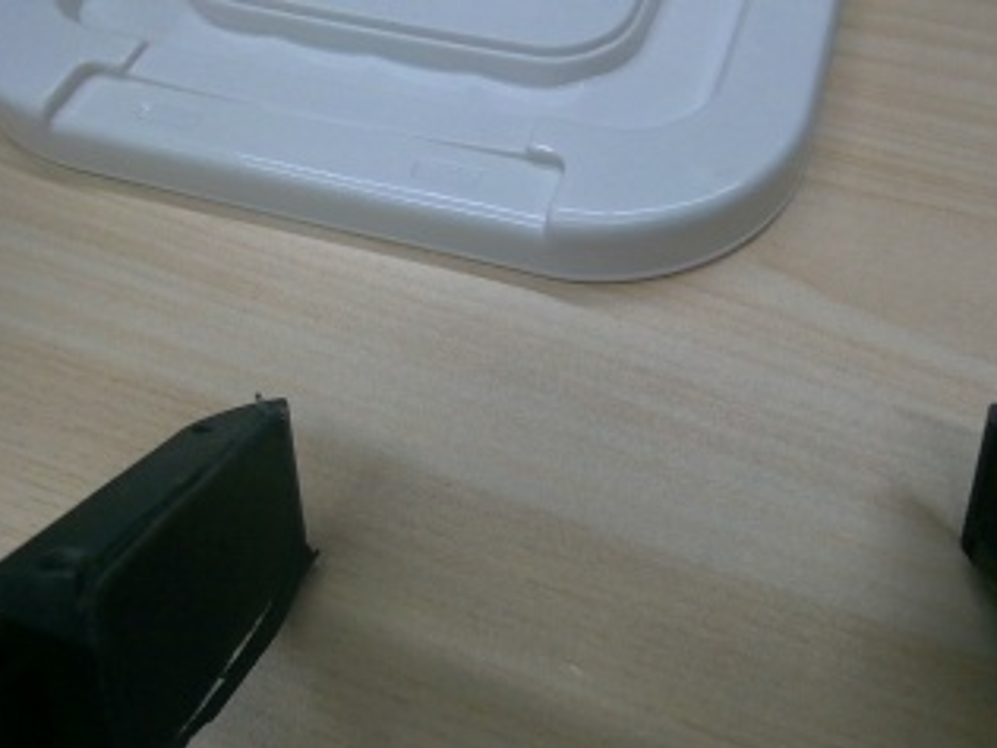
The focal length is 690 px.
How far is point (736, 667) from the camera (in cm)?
8.9
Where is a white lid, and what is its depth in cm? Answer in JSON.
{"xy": [424, 143], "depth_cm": 11.8}
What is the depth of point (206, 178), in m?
0.121
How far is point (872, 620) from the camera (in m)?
0.092
